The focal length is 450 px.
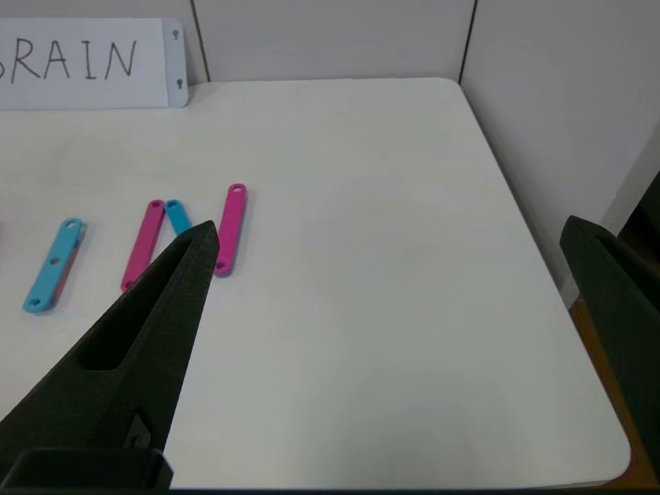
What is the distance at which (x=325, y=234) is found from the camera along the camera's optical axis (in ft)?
1.57

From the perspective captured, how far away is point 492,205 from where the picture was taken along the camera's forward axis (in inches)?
19.93

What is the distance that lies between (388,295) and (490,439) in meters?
0.15

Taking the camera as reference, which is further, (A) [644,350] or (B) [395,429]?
(B) [395,429]

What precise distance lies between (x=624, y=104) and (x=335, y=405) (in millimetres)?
349

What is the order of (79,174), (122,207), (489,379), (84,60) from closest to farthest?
(489,379) < (122,207) < (79,174) < (84,60)

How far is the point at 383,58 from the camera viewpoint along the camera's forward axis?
27.10 inches

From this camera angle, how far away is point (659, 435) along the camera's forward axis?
0.08 meters

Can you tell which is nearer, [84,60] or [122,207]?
[122,207]

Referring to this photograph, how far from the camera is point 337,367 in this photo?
0.37 metres

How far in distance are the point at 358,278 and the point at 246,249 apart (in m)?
0.12

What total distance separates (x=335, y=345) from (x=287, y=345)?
4.1cm

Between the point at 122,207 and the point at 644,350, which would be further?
the point at 122,207

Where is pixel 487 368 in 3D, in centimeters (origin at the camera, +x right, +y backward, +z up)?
(13.2, -36.6, -10.2)

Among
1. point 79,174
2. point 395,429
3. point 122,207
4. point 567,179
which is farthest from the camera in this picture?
point 79,174

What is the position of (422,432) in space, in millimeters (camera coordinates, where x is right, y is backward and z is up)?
(70, -332, -140)

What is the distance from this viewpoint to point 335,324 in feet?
1.31

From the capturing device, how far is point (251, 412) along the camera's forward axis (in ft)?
1.14

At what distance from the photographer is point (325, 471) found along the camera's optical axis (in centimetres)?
31.5

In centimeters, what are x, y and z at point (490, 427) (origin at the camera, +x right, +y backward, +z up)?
(12.2, -33.1, -13.8)

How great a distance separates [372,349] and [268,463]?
122 millimetres

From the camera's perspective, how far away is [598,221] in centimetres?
41.3

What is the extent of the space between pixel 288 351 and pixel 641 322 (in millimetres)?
321
